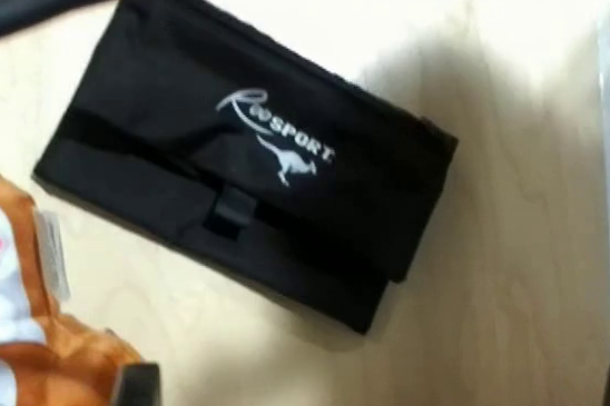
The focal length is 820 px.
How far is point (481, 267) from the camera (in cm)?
39.6
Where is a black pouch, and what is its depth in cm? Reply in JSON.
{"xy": [222, 145], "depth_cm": 35.6}
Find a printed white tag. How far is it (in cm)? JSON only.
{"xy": [58, 284], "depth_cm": 33.3}
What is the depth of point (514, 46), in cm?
40.2
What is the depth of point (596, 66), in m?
0.411
